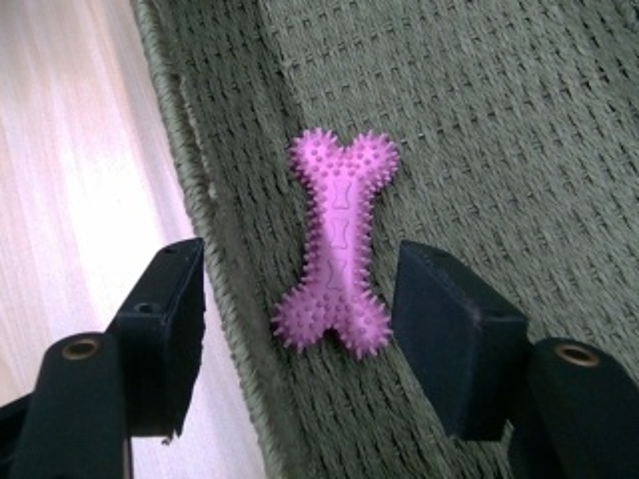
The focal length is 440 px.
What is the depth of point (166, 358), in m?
0.071
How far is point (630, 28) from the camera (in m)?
0.245
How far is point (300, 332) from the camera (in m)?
0.209
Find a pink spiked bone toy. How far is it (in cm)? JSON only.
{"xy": [344, 174], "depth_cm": 22.2}
